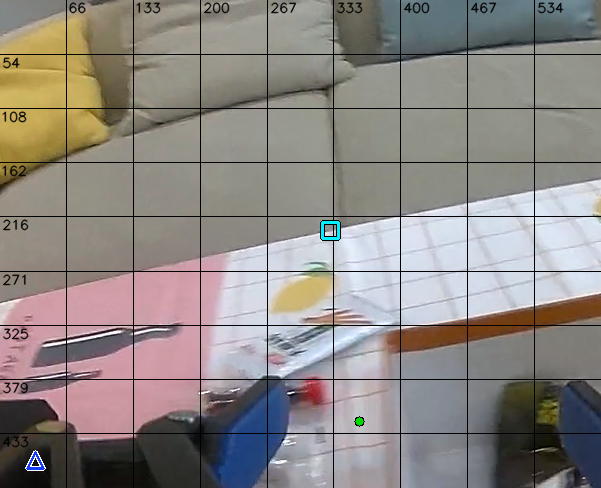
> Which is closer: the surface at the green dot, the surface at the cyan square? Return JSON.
{"estimate": "surface at the green dot"}
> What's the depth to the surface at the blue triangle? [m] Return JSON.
{"estimate_m": 0.080}
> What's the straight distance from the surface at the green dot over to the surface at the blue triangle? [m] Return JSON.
{"estimate_m": 0.359}
